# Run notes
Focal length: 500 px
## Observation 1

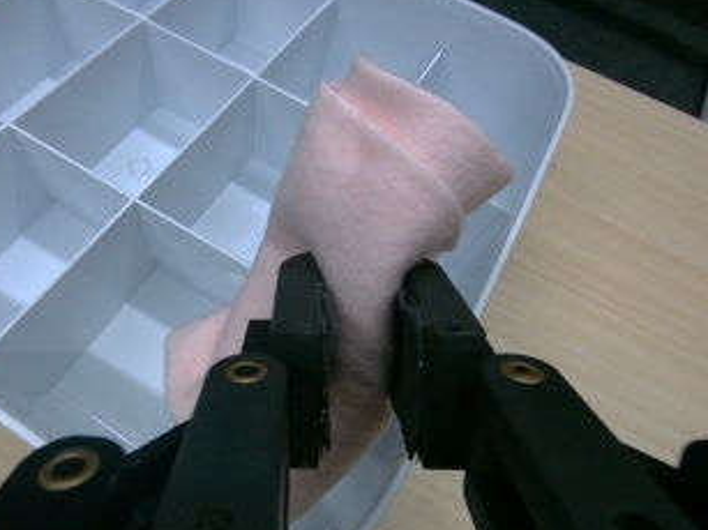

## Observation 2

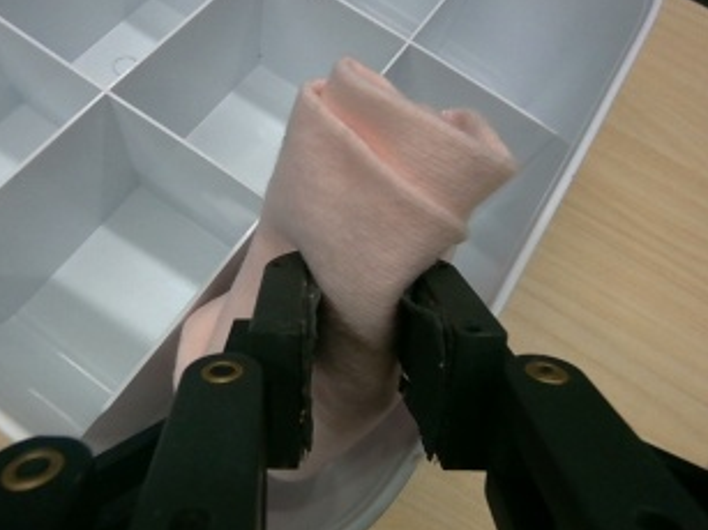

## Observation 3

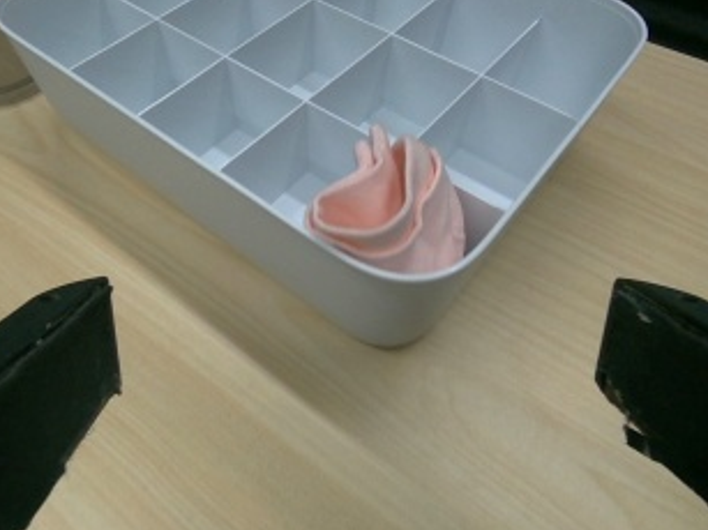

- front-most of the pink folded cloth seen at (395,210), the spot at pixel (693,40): The pink folded cloth seen at (395,210)
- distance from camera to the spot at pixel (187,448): 221mm
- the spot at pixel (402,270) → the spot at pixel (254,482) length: 113mm
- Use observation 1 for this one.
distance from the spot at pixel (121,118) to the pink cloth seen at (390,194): 210mm
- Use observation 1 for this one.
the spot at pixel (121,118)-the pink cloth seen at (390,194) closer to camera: The pink cloth seen at (390,194)
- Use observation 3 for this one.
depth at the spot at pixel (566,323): 269mm
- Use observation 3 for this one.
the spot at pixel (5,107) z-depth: 333mm
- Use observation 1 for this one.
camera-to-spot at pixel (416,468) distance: 212mm
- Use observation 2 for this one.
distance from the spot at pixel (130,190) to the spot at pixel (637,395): 213mm
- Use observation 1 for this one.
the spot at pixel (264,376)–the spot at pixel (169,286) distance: 171mm
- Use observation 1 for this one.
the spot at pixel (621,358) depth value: 257mm
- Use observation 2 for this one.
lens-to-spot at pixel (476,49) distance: 241mm
